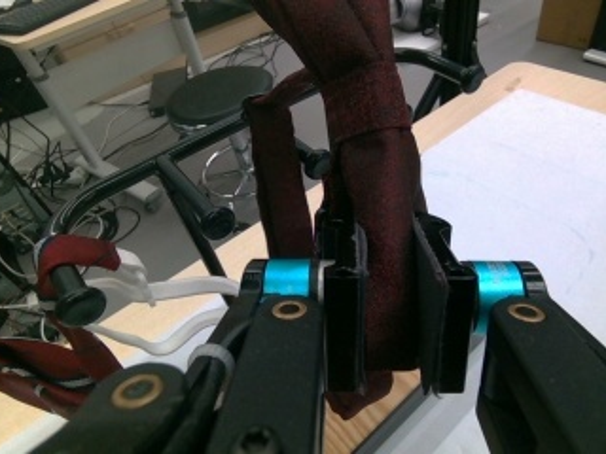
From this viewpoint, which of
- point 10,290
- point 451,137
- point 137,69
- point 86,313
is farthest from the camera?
point 137,69

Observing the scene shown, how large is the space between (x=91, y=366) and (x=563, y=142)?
46.3 centimetres

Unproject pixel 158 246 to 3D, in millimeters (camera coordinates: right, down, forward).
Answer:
(-476, 66, 1412)

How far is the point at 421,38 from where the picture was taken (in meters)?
2.056

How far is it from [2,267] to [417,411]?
4.525ft

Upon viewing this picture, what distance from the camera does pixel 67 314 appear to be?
0.412 feet

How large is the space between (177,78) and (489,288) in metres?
2.434

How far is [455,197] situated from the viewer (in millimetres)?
387

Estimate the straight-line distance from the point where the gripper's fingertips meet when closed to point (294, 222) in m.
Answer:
0.025

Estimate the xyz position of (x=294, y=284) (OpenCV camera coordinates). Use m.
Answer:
(-0.001, 0.011, 0.082)

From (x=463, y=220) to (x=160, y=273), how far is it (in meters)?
1.139

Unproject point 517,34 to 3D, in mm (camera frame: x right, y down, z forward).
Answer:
(1139, -1020, 2057)

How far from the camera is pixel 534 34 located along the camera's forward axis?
6.634 feet

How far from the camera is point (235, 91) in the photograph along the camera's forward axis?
112.3 cm

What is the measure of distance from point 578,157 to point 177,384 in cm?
46.2

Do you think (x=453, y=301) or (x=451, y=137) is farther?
(x=451, y=137)

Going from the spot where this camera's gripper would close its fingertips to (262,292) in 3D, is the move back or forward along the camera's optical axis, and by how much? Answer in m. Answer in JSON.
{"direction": "back", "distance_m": 0.027}

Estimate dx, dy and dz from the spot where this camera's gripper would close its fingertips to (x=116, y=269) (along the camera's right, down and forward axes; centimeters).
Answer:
(-8.7, 0.9, 4.1)

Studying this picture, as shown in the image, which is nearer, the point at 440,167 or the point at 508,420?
the point at 508,420

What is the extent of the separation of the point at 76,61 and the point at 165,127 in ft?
1.656

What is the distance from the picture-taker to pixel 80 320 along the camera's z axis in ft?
0.420

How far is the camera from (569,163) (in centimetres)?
39.3

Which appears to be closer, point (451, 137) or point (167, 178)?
point (167, 178)

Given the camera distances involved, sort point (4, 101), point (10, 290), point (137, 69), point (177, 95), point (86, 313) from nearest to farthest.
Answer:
point (86, 313) → point (177, 95) → point (10, 290) → point (137, 69) → point (4, 101)

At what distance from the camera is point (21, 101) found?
7.370 feet

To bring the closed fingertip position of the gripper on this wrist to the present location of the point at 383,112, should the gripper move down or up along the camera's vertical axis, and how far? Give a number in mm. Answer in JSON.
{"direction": "up", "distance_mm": 29}

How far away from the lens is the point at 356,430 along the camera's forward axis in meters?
0.246
